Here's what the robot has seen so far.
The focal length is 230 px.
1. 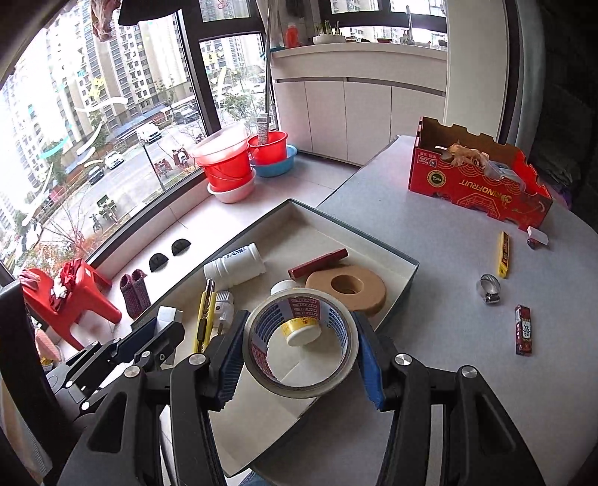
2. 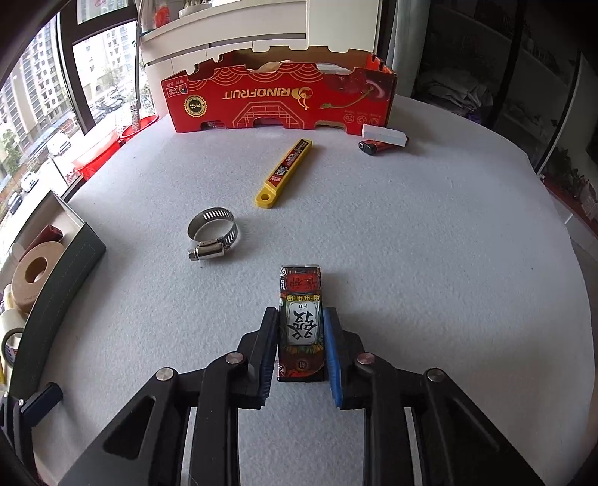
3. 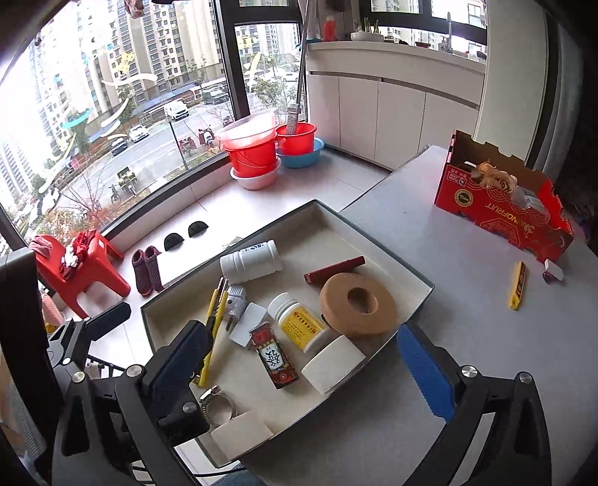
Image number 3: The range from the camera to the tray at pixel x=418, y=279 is 9.3 inches.
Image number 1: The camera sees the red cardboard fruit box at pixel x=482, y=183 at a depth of 11.2 inches.
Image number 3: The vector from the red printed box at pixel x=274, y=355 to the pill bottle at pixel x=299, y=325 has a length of 1.6 inches.
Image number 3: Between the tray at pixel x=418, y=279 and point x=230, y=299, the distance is 8.4 inches.
